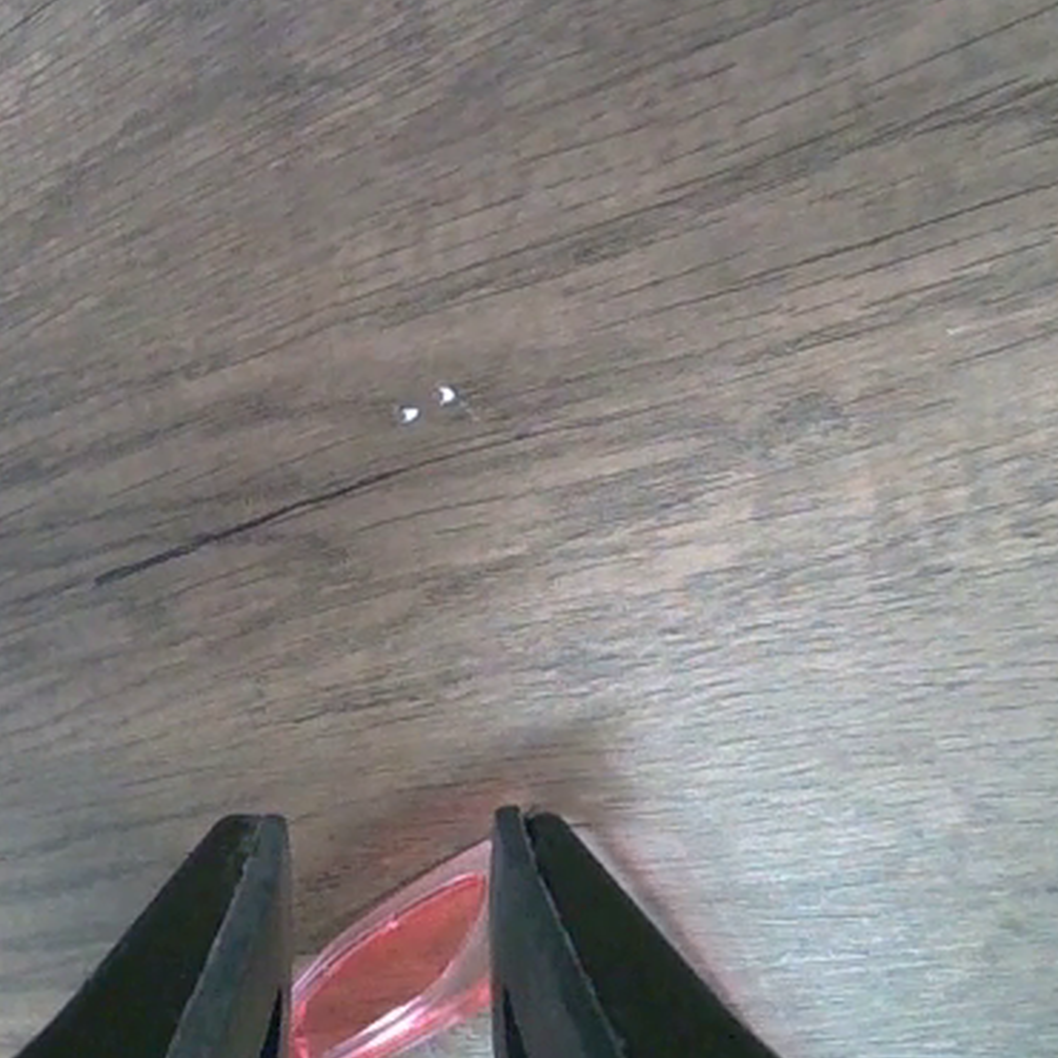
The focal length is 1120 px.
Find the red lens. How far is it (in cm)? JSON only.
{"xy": [390, 987], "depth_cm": 22.2}
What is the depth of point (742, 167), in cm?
17.1
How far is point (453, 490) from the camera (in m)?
0.200
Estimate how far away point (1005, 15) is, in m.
0.154
